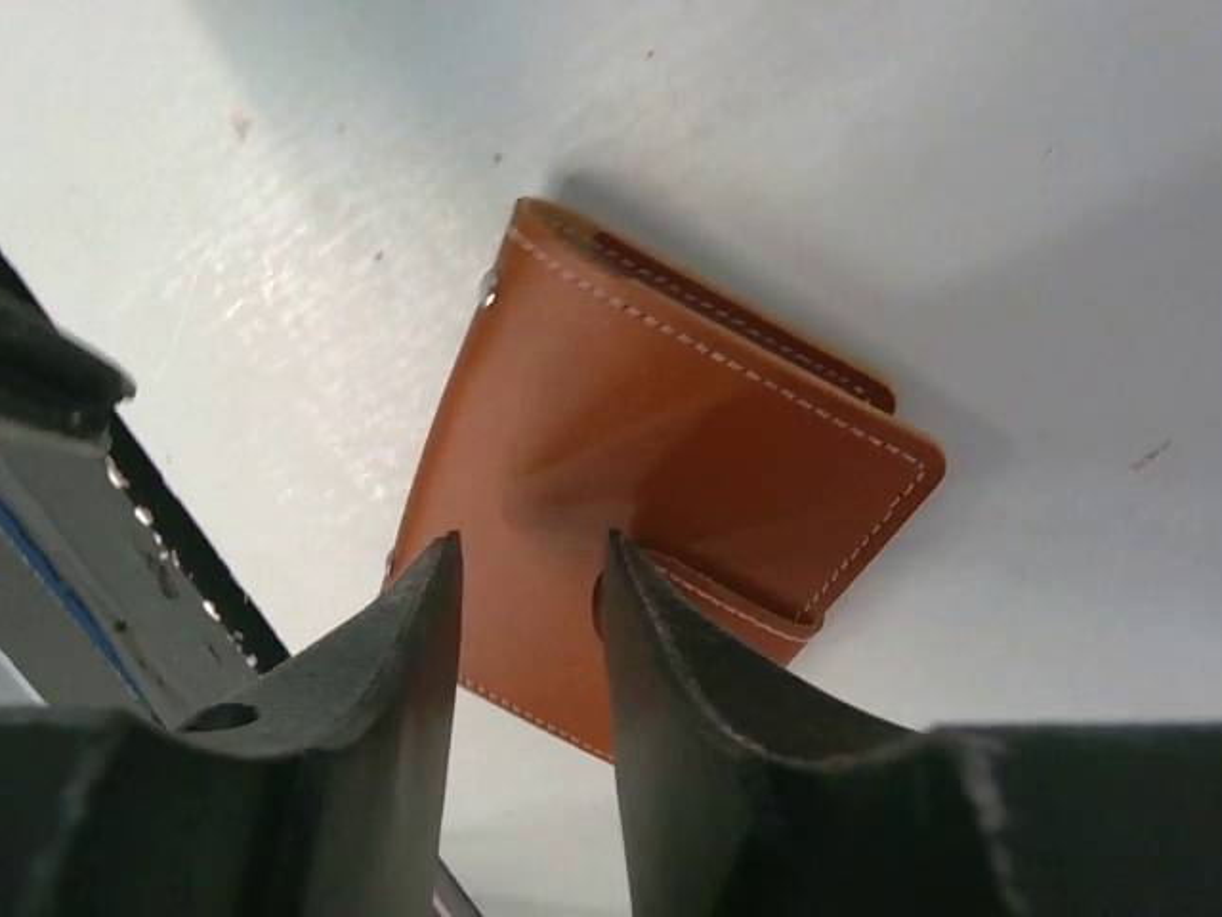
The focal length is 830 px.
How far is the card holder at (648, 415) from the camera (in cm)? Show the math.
Physical size ≈ 7.9 cm
Opposite edges: (440, 406), (823, 613)
Size in pixels = √((823 − 440)² + (613 − 406)²) = 435 px
Distance = focal length × physical size ÷ size in pixels = 830 × 7.9 ÷ 435 = 15.1 cm
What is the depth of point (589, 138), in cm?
13.6
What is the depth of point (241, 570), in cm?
22.9
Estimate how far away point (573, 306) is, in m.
0.133
